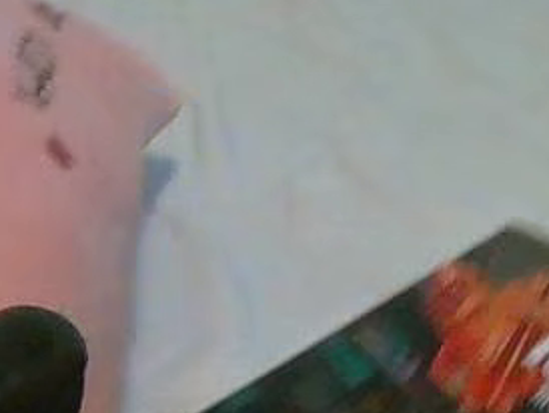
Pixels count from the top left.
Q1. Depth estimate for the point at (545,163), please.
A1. 44.5 centimeters

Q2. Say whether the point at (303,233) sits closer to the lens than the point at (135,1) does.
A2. Yep

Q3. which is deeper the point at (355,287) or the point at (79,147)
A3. The point at (355,287)

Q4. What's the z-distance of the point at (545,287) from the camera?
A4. 34.6 centimeters

